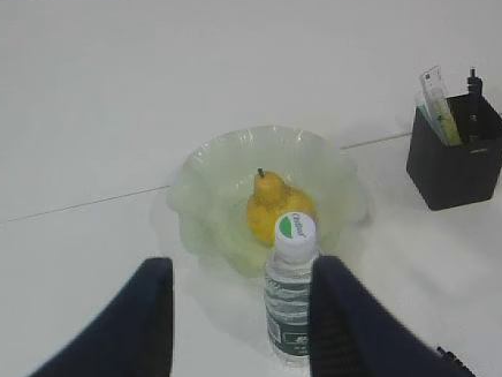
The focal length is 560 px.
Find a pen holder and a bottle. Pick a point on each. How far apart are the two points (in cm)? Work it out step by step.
Pen holder: pixel (453, 175), depth ≈ 60.9 cm
Bottle: pixel (291, 258), depth ≈ 42.9 cm
Offset in the image plane ≈ 19.9 cm
Depth offset = 60.9 - 42.9 = 18.0 cm
Straight-line distance = √(offset in the image plane² + depth offset²) = √(19.9² + 18.0²) = 26.8 cm
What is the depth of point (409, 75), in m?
0.83
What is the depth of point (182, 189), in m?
0.65
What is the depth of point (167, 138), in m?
0.79
